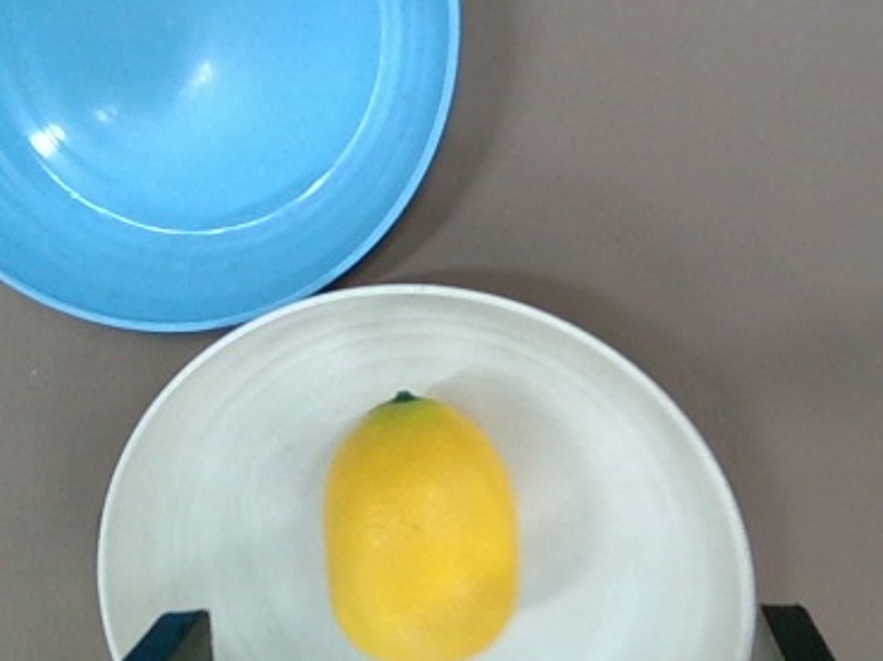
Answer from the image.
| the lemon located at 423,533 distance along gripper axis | 4 in |
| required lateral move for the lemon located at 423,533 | Left |
